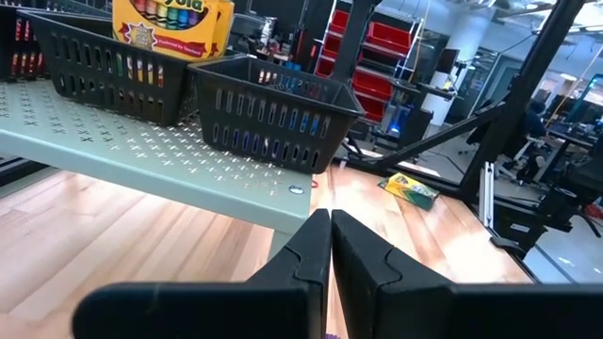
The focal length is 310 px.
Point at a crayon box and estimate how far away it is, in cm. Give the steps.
Pixel: (168, 26)
Endpoints: (113, 30), (214, 30)
Apparent size = 214 − 113 = 101 px
True size ≈ 7.3 cm
Depth = focal length × true size ÷ apparent size = 310 × 7.3 ÷ 101 = 22.4 cm
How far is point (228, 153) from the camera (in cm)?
21.6
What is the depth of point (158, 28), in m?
0.23
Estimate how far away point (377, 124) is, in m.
3.90
